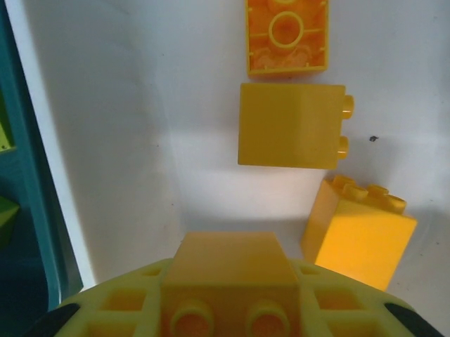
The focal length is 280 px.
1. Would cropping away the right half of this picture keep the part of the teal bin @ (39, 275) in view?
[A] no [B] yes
B
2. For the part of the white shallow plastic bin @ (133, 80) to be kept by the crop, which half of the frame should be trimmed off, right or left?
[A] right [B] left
A
